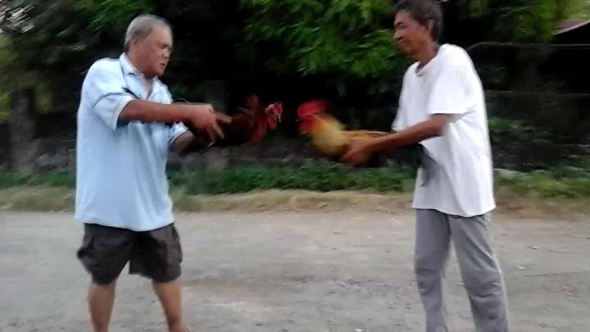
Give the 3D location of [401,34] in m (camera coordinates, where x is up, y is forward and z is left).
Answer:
(0.59, 3.53, -0.48)

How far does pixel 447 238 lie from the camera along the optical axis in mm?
3725

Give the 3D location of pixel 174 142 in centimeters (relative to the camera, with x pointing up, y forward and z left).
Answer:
(11, 366, 56)

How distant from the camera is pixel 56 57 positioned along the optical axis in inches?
384

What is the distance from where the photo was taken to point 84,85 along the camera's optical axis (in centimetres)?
347

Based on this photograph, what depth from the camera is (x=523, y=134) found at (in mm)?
8852

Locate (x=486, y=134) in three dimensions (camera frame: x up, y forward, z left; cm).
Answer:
(14, 364, -89)

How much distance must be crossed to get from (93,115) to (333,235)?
376cm

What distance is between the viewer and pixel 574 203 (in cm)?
781

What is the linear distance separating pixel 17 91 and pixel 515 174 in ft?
20.9

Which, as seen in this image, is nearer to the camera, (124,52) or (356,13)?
(124,52)

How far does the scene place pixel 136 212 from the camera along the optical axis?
3475 millimetres

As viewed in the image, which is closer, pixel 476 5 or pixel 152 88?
pixel 152 88

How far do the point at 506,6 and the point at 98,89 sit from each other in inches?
255

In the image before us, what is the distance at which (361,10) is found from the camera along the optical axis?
8.12 meters

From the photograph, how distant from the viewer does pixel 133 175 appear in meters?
3.48

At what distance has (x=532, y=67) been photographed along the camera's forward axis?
9133mm

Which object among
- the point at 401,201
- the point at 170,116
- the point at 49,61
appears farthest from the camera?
the point at 49,61

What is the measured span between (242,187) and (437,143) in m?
5.49

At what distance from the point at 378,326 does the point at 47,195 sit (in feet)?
17.6

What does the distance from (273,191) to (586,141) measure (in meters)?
3.57

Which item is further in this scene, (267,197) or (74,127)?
(74,127)

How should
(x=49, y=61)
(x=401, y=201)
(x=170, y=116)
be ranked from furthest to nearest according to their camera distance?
(x=49, y=61)
(x=401, y=201)
(x=170, y=116)
